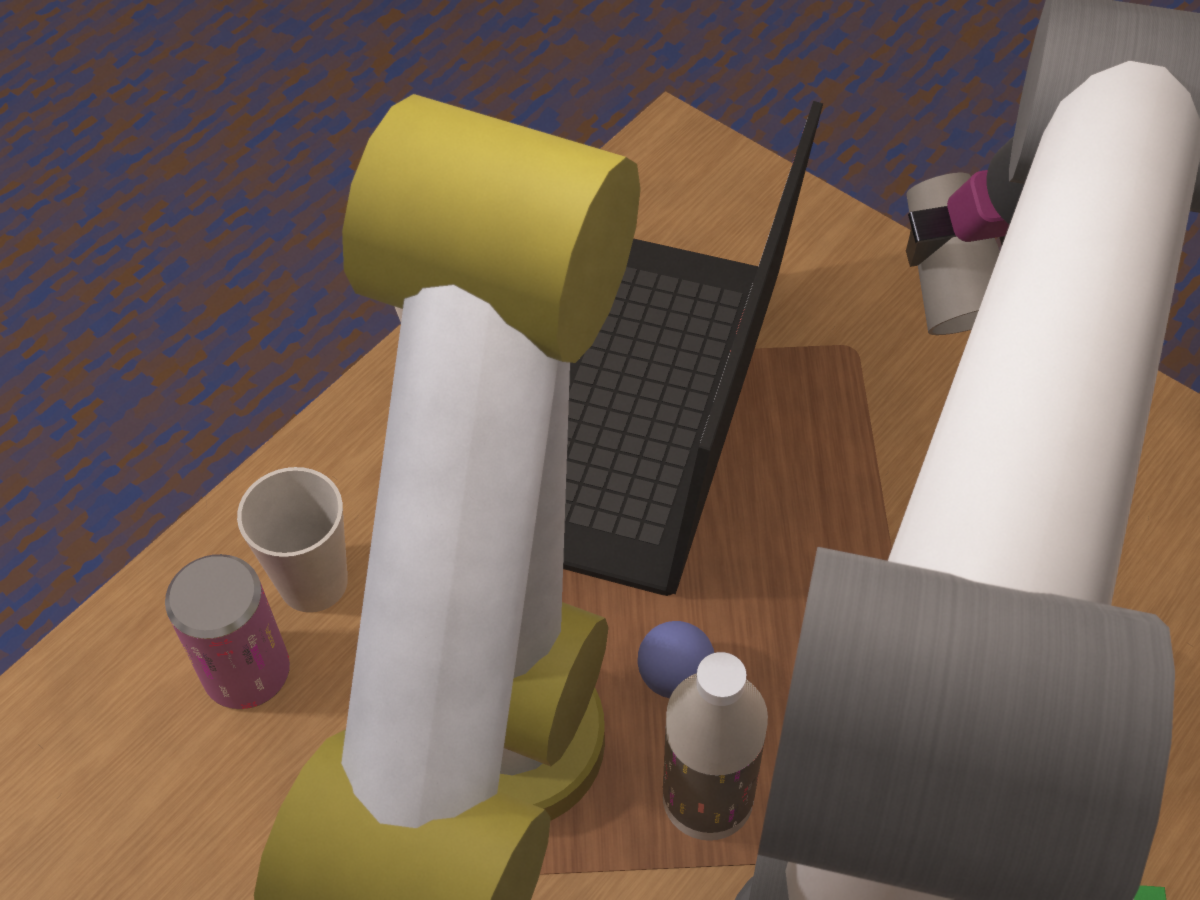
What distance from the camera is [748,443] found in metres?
1.311

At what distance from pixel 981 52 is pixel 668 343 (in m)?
1.513

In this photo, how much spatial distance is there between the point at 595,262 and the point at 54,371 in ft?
5.671

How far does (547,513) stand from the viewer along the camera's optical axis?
0.896 m

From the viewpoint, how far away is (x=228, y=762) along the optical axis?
1.163 meters

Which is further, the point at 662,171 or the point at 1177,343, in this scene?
the point at 1177,343

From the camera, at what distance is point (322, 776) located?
0.764 metres

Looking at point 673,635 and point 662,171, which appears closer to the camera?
point 673,635

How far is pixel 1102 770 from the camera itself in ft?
1.615

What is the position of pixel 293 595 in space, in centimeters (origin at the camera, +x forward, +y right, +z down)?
(120.3, -23.0, 10.9)

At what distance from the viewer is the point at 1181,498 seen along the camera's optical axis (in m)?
1.278

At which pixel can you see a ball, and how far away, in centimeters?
(671, 655), 114.4 centimeters

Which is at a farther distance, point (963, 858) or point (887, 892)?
point (887, 892)

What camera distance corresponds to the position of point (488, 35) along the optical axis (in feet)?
8.778

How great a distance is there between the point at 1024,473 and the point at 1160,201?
0.240 metres

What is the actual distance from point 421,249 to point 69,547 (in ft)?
5.076

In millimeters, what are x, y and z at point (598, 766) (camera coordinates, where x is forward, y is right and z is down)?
(1141, -1, 225)

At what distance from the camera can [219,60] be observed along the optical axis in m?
2.651

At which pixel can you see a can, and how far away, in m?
(228, 630), 1.089 m
